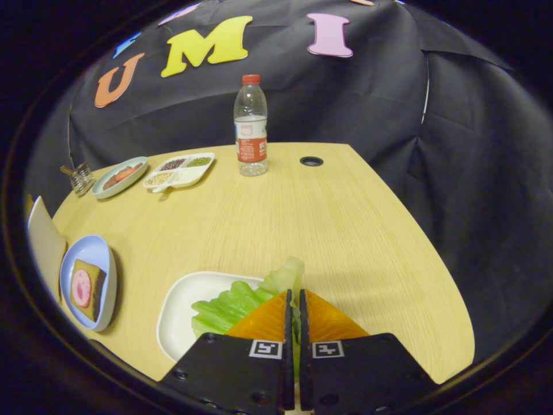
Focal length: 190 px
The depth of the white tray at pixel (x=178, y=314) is 15 cm.
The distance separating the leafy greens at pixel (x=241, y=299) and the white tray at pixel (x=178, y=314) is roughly 9 cm.
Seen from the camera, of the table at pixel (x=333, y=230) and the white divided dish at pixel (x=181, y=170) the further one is the white divided dish.
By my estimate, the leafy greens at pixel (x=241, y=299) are 15 cm from the camera.
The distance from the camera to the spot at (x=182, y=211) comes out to 30 cm.
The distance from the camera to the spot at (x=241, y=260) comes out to 21 cm.
